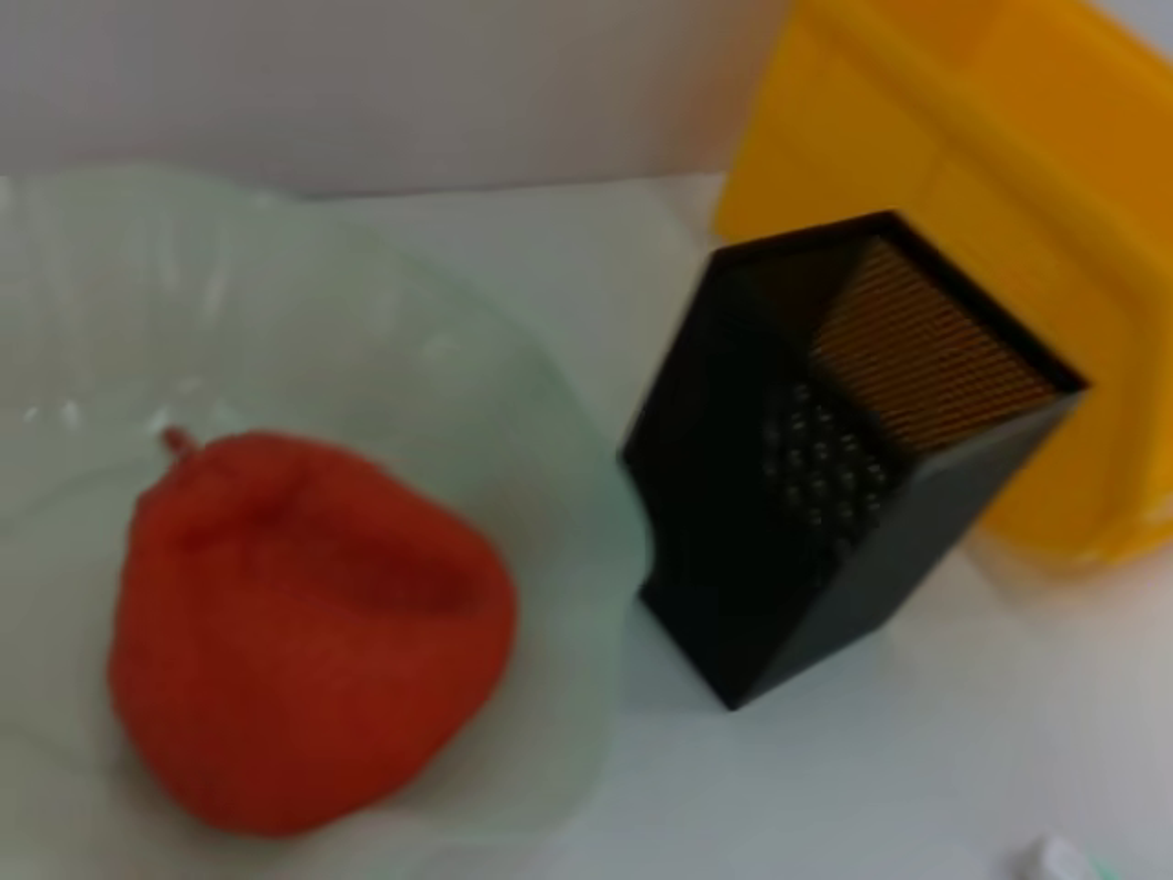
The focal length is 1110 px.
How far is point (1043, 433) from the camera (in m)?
0.271
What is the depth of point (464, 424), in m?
0.306
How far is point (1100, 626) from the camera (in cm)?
37.5
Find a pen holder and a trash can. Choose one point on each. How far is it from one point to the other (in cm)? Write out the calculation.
Pen holder: at (825, 479), depth ≈ 25.2 cm
Trash can: at (990, 219), depth ≈ 34.5 cm
Gap in the image plane ≈ 10.5 cm
Depth gap = 34.5 - 25.2 = 9.3 cm
Straight-line distance = sqrt(gap in the image plane^2 + depth gap^2) = sqrt(10.5^2 + 9.3^2) = 14.0 cm
